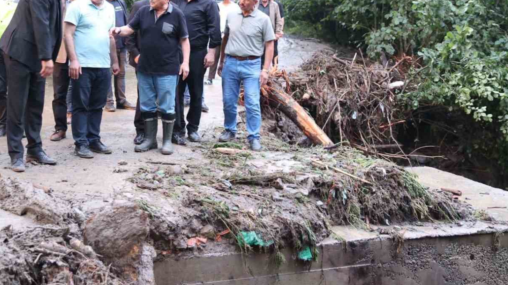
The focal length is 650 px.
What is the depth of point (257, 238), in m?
5.312
